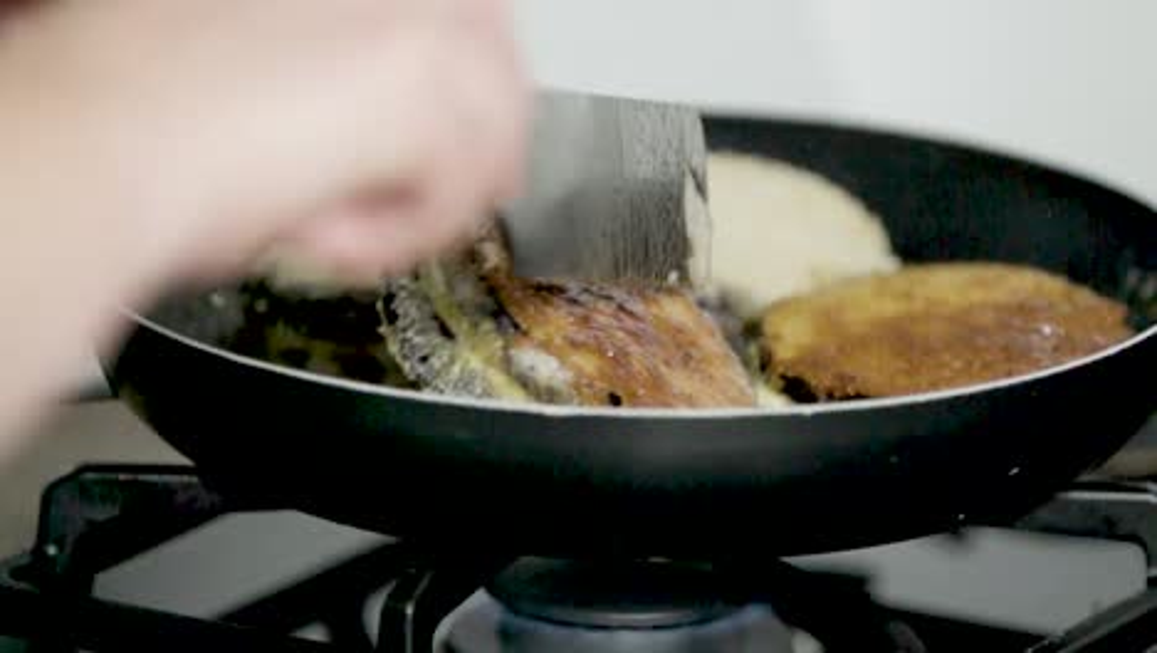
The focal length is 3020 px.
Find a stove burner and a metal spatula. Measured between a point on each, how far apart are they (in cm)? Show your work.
Stove burner: at (611, 594), depth ≈ 76.7 cm
Metal spatula: at (611, 191), depth ≈ 73.8 cm
Difference in the image plane ≈ 10.1 cm
Depth difference = 76.7 − 73.8 = 2.9 cm
Total distance = √(difference in the image plane² + depth difference²) = √(10.1² + 2.9²) = 10.5 cm
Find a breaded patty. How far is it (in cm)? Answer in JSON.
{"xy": [555, 340], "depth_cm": 73.3}
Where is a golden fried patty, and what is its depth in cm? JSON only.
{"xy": [930, 332], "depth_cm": 81.8}
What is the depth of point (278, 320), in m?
0.789
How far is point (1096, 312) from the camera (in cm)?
83.1
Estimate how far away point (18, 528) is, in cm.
82.6
